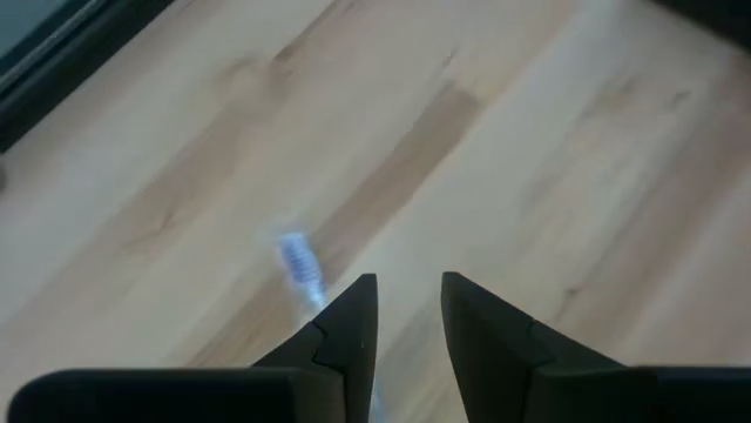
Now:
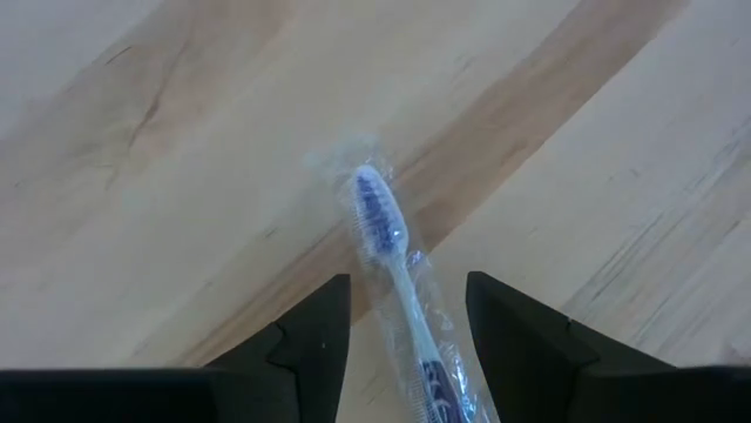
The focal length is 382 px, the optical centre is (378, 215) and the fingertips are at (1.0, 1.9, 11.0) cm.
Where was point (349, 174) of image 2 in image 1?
[285, 238]
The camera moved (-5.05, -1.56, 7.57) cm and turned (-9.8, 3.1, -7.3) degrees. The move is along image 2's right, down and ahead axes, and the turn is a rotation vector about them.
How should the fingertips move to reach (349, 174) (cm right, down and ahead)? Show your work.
Match in image 1: (285, 238)
Lens distortion: small
Without the rotation = (285, 238) rotated by (9.8, -3.1, 7.3) degrees = (264, 159)
Parallax in x = 264 − 349 = -85 px
Pixels from centre = 264 − 378 = -114 px
Depth = (focal length × move right − pixels from centre × move ahead) ÷ parallax = (382 × (-5.05) − (-114) × 7.57) ÷ (-85) = (-1929.1 − (-862.98)) ÷ (-85) = -1066.12 ÷ (-85) = 12.5 cm
Right of the camera = (x − centre x) × depth ÷ focal length = (349 − 378) × 12.5 ÷ 382 = -0.9 cm
Down from the camera = (y − centre y) × depth ÷ focal length = (174 − 215) × 12.5 ÷ 382 = -1.3 cm
Offset = (right, down, depth) − fingertips = (-0.9, -1.3, 12.5) − (1.0, 1.9, 11.0) = (-1.9, -3.2, 1.5) cm
If I closed now, would that point be between the fingertips? no
